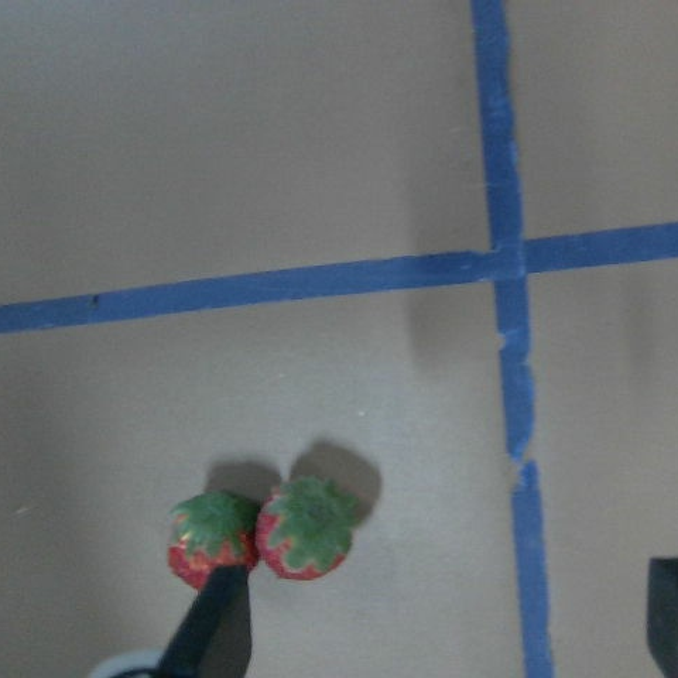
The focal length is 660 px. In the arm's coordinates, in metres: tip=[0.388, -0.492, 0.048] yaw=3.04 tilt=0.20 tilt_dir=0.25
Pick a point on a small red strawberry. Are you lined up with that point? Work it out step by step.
Small red strawberry: at (305, 521)
Spot straight below the gripper: (464, 491)
Error right in the image ≈ -0.047 m
Error up in the image ≈ -0.003 m
Image right, in the arm's axes = (cos(yaw), sin(yaw)) = (cos(3.04), sin(3.04)) = (-0.995, 0.101)
Image up, in the arm's axes = (-sin(yaw), cos(yaw)) = (-0.101, -0.995)
Move = error right × image right + error up × image up = -0.047 × (-0.995, 0.101) + (-0.003) × (-0.101, -0.995) = (0.047, -0.002) m
Target = tip + move = (0.388, -0.492) + (0.047, -0.002) = (0.435, -0.494) m
Distance to move = √(0.047² + (-0.002)²) = 0.047 m
Lined up (within 0.02 m)? 0.047 ≥ 0.02, so no
